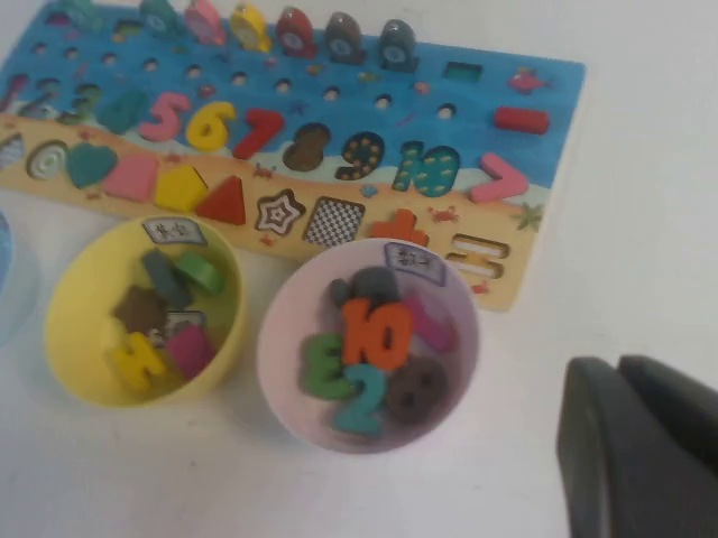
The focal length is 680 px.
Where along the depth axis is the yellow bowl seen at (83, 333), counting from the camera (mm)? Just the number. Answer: 415
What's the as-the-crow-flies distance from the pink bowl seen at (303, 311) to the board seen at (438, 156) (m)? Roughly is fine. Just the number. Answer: 0.14
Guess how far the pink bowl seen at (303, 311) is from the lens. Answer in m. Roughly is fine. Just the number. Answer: 0.40
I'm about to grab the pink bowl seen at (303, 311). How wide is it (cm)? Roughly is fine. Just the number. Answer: 12
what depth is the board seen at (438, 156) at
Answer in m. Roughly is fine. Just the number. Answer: 0.44
